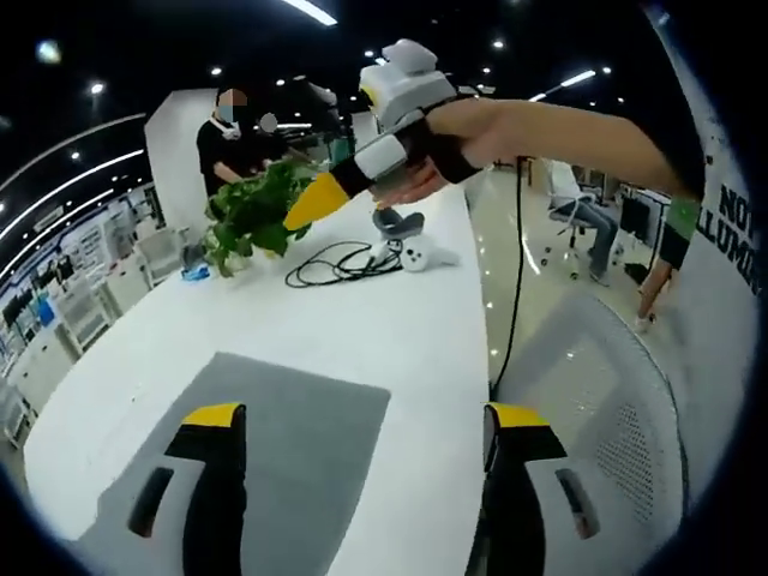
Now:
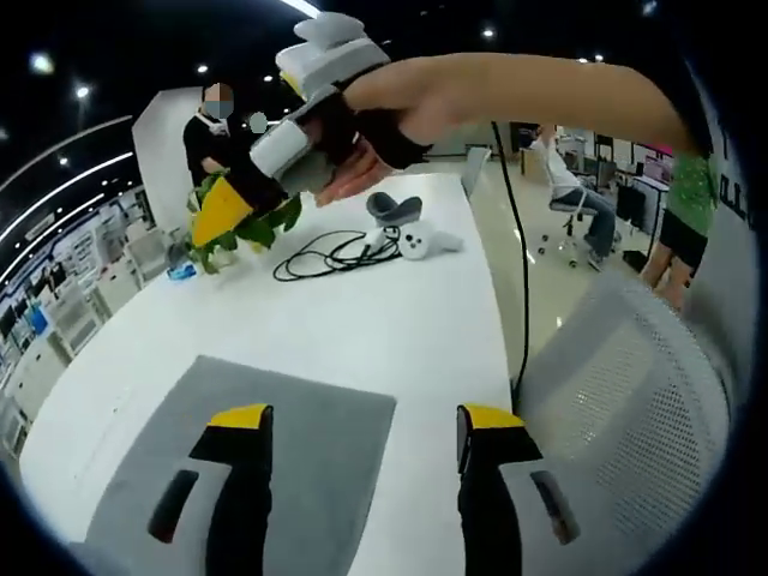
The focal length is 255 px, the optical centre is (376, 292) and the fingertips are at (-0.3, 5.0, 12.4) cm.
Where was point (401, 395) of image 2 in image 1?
[395, 389]
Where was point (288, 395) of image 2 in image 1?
[299, 388]
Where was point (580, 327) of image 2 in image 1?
[547, 338]
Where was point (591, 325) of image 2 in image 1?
[556, 337]
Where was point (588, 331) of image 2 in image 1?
[554, 342]
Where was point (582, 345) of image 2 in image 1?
[546, 357]
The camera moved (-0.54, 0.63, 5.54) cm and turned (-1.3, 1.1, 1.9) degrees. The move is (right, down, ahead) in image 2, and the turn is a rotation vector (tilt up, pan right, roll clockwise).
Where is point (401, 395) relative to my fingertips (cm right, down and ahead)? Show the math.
Same point in image 1: (395, 389)
Lens distortion: small
Corrected for the turn = (395, 389) rotated by (1.3, -1.1, -1.9) degrees = (393, 382)
Disparity in y = 382 - 395 = -13 px
Pixels from centre = 382 - 292 = 90 px
Depth = (focal length * move down - pixels from centre * move ahead) / disparity = (255 * 0.63 - 90 * 5.54) / (-13) = (160.65 - 498.6) / (-13) = -337.95 / (-13) = 26.0 cm
Right of the camera ≈ 2.7 cm
Down from the camera ≈ 11.2 cm
From the fingertips = (right, down, depth) - fingertips = (2.7, 11.2, 26.0) - (-0.3, 5.0, 12.4) = (3.0, 6.2, 13.6) cm
Between the fingers? no
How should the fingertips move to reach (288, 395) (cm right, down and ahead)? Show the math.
Same point in image 1: (299, 388)
Lens distortion: too large to triangulate
Depth by eye ≈ 27.8 cm
Right of the camera ≈ -10.6 cm
Down from the camera ≈ 12.5 cm
From the fingertips = (right, down, depth) - fingertips = (-10.6, 12.5, 27.8) - (-0.3, 5.0, 12.4) = (-10.3, 7.5, 15.4) cm
Between the fingers? no
